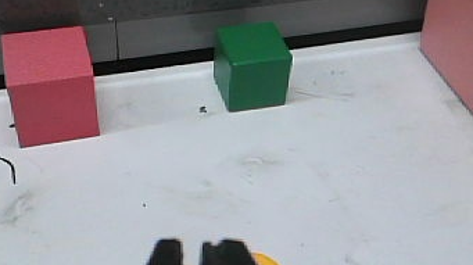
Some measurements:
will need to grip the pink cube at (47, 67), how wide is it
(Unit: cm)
6 cm

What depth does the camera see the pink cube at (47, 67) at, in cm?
48 cm

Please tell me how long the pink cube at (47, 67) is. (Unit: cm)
8 cm

